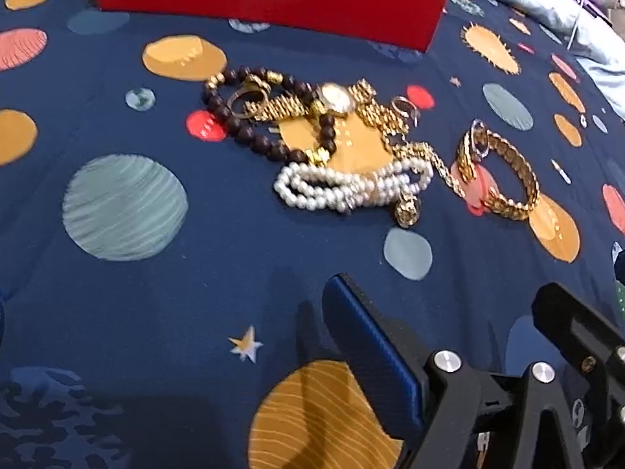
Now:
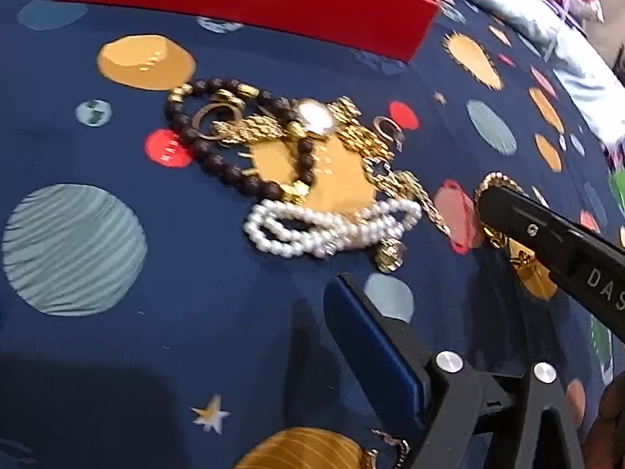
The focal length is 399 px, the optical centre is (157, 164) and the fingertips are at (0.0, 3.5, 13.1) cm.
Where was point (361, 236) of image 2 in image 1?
[378, 192]
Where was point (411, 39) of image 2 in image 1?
[426, 30]
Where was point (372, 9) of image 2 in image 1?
[387, 4]
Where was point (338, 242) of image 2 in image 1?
[357, 197]
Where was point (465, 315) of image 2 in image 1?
[484, 272]
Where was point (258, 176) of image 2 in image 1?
[285, 146]
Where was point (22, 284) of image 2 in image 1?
[79, 235]
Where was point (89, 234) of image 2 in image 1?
[138, 194]
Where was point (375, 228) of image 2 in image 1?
[391, 185]
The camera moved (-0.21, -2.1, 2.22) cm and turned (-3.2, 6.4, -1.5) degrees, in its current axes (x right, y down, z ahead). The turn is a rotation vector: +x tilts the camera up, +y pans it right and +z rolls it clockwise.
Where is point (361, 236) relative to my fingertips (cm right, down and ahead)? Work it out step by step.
Match in image 1: (378, 192)
Lens distortion: significant, but it mostly cancels in the depth
With the camera's turn undone = (378, 192) rotated by (3.2, -6.4, 1.5) degrees = (322, 174)
Shift in y = 174 - 236 = -62 px
Pixels from centre = 174 - 164 = 10 px
Depth = (focal length * move down - pixels from centre * move ahead) / shift = (399 * (-2.1) - 10 * 2.22) / (-62) = (-837.9 - 22.2) / (-62) = -860.1 / (-62) = 13.9 cm
Right of the camera ≈ 7.9 cm
Down from the camera ≈ 2.8 cm
Offset = (right, down, depth) - fingertips = (7.9, 2.8, 13.9) - (0.0, 3.5, 13.1) = (7.9, -0.7, 0.8) cm
Between the fingers? no
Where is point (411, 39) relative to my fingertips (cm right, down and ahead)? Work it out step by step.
Match in image 1: (426, 30)
Lens distortion: too large to triangulate
Estimated depth ≈ 21.1 cm
Right of the camera ≈ 16.4 cm
Down from the camera ≈ -8.0 cm
Offset = (right, down, depth) - fingertips = (16.4, -8.0, 21.1) - (0.0, 3.5, 13.1) = (16.4, -11.5, 8.0) cm
Between the fingers? no
